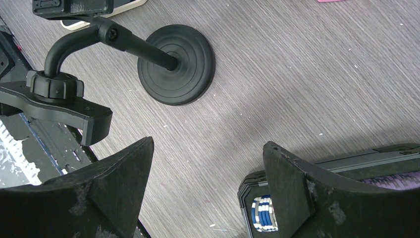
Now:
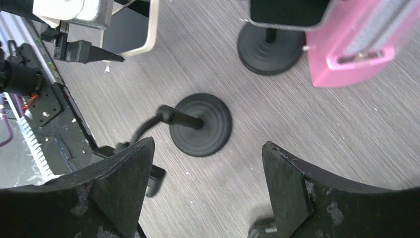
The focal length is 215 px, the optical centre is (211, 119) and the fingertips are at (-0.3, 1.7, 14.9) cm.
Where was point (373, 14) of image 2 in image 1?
out of view
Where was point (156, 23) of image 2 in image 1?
out of view
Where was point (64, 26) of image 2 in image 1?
out of view
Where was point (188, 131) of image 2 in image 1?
[160, 72]
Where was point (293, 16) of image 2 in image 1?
out of view
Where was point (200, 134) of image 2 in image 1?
[176, 76]
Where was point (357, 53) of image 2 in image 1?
out of view
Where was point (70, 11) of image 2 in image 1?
out of view
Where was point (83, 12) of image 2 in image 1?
out of view
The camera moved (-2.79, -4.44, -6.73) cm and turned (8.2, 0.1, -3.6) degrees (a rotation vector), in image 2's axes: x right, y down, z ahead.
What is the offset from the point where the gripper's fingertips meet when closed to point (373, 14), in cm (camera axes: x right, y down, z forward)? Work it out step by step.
In image 1: out of view, so can't triangulate
Estimated depth: about 20.4 cm
Right of the camera: about 15.6 cm
Down from the camera: about -10.1 cm
From the fingertips = (right, down, depth) - fingertips = (15.6, -10.1, 20.4) - (-0.3, 1.7, 14.9) = (15.9, -11.8, 5.5) cm
If I closed now, would that point be between the fingertips? no
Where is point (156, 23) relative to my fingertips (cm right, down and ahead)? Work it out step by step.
In image 1: out of view, so can't triangulate
Estimated depth: about 26.9 cm
Right of the camera: about -6.9 cm
Down from the camera: about -12.2 cm
From the fingertips = (right, down, depth) - fingertips = (-6.9, -12.2, 26.9) - (-0.3, 1.7, 14.9) = (-6.6, -13.9, 12.0) cm
If I closed now, would that point be between the fingertips? no
